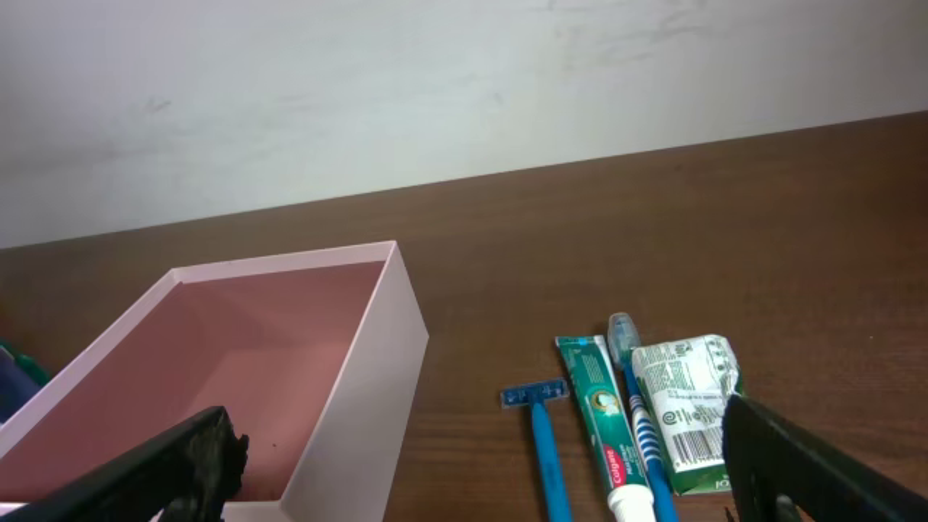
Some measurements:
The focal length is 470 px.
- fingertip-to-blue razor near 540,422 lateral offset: 0.045 metres right
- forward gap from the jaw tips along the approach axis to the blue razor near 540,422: 0.136 metres
